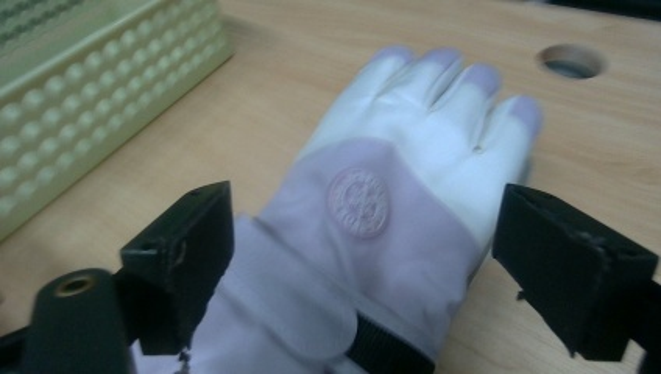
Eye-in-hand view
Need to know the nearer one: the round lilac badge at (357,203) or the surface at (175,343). The surface at (175,343)
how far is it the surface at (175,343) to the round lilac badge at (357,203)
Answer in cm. Roughly 9.0 cm
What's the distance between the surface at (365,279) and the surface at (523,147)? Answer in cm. Roughly 10.0 cm
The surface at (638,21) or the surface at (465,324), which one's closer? The surface at (465,324)
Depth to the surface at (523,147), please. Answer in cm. Roughly 16.2 cm
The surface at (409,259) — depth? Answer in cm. Roughly 13.6 cm
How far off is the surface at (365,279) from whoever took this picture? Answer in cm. Roughly 13.3 cm
